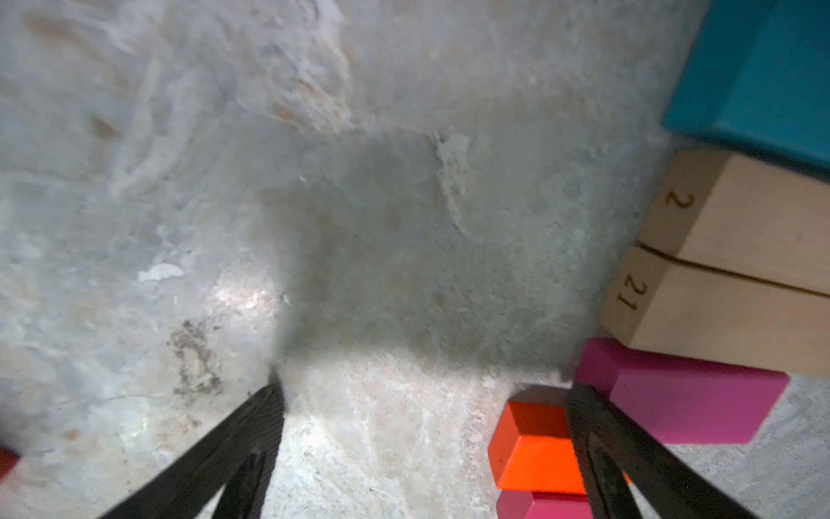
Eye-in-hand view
the pink cube at pixel [693, 401] side-to-side offset: 8cm to the right
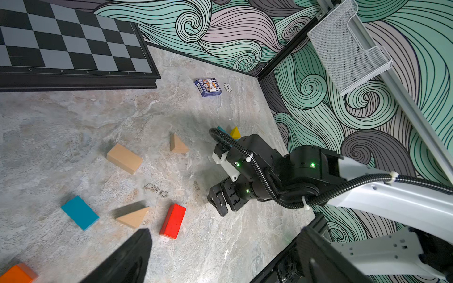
the teal block at pixel [76, 208] side-to-side offset: 24cm to the left
